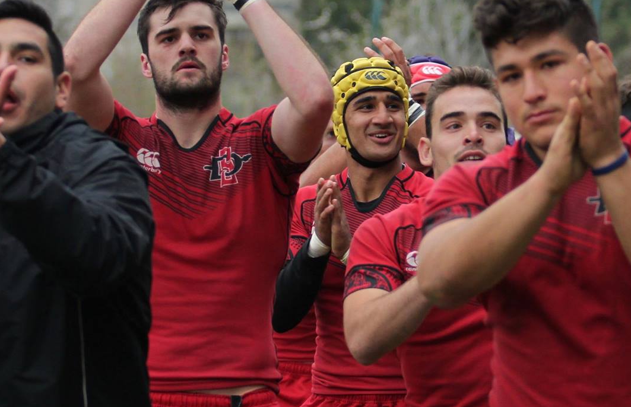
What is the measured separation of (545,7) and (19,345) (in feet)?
5.24

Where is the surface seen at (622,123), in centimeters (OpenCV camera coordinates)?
(78, -21, 732)

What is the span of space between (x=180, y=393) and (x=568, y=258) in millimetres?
4061

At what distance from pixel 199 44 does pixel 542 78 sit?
4438mm

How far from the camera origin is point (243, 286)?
1118cm

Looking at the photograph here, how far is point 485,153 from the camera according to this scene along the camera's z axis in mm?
10322

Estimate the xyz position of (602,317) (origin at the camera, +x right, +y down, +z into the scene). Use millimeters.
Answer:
(706, 281, 7072)

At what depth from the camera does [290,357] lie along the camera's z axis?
14.5 metres

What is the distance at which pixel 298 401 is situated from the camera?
1431 cm

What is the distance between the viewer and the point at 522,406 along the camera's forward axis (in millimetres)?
7327

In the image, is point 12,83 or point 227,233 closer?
point 12,83

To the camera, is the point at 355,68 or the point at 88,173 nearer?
the point at 88,173

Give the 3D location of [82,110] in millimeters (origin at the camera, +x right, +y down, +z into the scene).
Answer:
(-895, -357, 11126)

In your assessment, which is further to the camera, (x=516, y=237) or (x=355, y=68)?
(x=355, y=68)

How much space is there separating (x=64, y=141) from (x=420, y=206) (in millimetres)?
2775

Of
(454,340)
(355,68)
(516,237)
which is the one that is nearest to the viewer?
(516,237)

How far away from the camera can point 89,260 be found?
6862 mm

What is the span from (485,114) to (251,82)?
65785mm

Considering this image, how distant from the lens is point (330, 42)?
70174 millimetres

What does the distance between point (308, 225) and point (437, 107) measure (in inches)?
106

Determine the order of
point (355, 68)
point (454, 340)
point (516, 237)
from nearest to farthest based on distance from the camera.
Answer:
point (516, 237), point (454, 340), point (355, 68)

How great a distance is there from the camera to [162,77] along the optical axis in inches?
451

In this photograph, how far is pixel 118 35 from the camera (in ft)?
35.4
